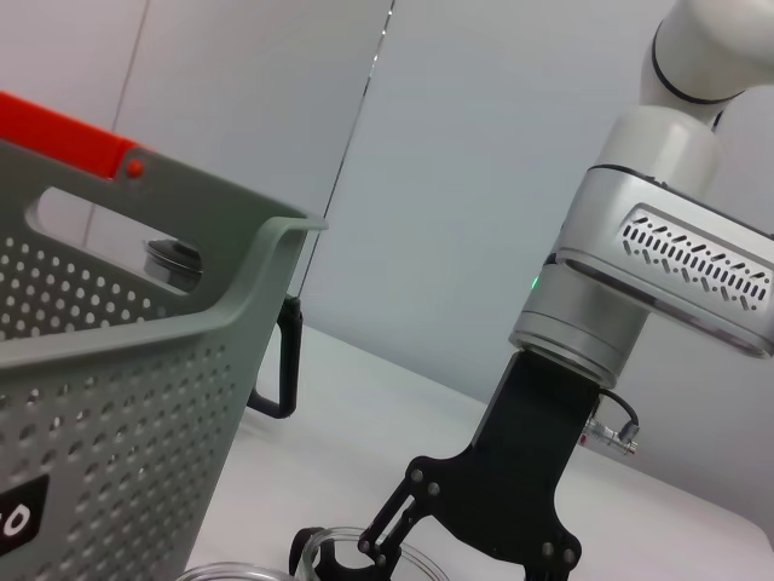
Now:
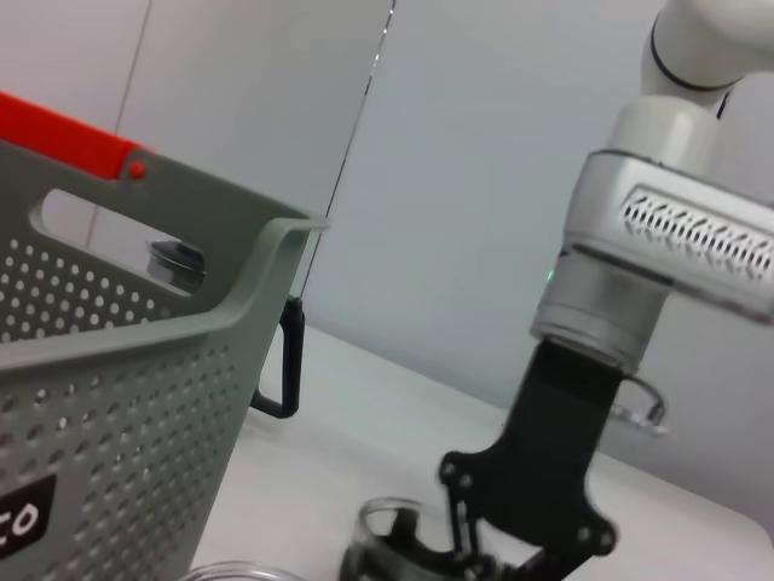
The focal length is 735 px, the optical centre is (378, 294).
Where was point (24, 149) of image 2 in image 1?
[21, 146]
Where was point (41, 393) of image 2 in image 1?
[35, 393]
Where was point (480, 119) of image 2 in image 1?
[479, 119]
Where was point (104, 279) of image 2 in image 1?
[100, 277]
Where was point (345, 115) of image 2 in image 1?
[343, 115]
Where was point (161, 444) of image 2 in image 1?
[156, 444]
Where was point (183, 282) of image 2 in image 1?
[179, 281]
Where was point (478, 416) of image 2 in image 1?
[469, 418]
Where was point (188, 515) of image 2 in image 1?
[183, 515]
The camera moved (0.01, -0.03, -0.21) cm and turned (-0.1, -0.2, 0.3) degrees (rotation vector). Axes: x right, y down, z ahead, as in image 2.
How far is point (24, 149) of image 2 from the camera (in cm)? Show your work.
Same point in image 1: (21, 146)
Lens distortion: small
With the camera's turn undone = (21, 146) rotated by (0.1, 0.2, -0.3) degrees = (23, 147)
Disparity in y = 147 - 149 = -2 px, too small to triangulate
Estimated depth ≈ 40.0 cm
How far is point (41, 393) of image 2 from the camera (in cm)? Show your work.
Same point in image 1: (35, 393)
Lens distortion: small
With the camera's turn undone = (35, 393) rotated by (0.1, 0.2, -0.3) degrees = (39, 393)
Disparity in x = 39 - 41 = -2 px, too small to triangulate
Estimated depth ≈ 19.2 cm
